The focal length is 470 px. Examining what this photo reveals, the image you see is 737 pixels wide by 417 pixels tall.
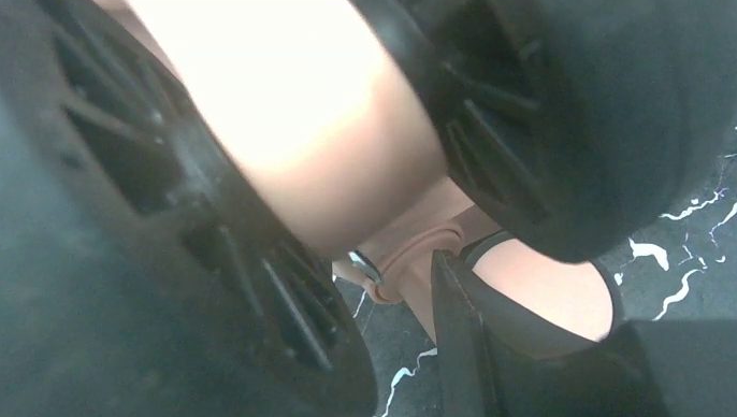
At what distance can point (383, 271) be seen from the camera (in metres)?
0.174

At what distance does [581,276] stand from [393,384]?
0.095 m

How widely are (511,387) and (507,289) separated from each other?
9.9 centimetres

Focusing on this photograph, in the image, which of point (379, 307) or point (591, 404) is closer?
point (591, 404)

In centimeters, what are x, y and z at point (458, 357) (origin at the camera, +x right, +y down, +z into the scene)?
(2.0, 3.4, 10.5)

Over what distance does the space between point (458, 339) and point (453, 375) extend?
1.3cm

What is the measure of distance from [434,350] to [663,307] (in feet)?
0.311

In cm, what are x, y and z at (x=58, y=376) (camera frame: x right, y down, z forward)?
(-2.3, 1.3, 3.6)

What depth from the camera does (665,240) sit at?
0.192m

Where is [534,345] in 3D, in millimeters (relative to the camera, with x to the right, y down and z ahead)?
(25, 21, 70)

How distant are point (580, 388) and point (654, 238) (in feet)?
0.588

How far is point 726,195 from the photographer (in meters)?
0.191

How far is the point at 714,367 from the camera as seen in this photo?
0.032m

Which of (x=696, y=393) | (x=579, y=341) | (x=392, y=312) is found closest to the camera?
(x=696, y=393)

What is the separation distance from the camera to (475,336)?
0.083m

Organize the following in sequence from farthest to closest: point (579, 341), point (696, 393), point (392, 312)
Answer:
point (392, 312)
point (579, 341)
point (696, 393)

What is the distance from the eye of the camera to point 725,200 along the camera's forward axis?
0.191 metres

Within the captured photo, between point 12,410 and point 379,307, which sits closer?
point 12,410

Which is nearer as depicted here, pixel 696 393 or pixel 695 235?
pixel 696 393

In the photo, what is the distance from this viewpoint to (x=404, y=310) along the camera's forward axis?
8.54 inches

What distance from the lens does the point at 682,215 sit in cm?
19.4

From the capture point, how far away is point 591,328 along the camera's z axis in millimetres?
146

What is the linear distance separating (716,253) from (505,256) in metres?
0.097
